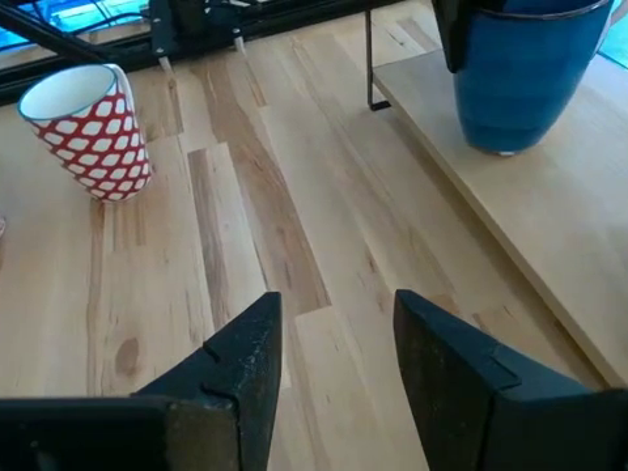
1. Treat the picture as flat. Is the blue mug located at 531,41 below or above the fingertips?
Above.
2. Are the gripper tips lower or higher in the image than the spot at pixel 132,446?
Higher.
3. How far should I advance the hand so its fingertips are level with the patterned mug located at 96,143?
268 mm.
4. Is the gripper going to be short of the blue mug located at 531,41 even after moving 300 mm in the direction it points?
No.
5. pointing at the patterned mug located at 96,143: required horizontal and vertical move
Left: 184 mm / up: 3 mm.
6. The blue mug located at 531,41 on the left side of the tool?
No.
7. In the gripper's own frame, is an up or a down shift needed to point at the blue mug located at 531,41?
Up.
